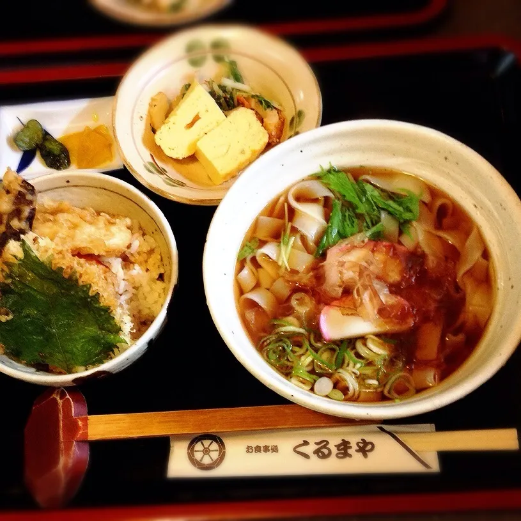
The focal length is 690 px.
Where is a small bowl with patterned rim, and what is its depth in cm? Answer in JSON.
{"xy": [204, 65], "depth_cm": 50.7}
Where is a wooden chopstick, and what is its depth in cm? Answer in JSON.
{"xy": [463, 440], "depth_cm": 38.2}
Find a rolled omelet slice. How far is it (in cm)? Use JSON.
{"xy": [232, 145], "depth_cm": 46.7}
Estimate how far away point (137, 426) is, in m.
0.396
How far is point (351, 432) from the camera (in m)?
0.388
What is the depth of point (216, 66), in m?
0.507
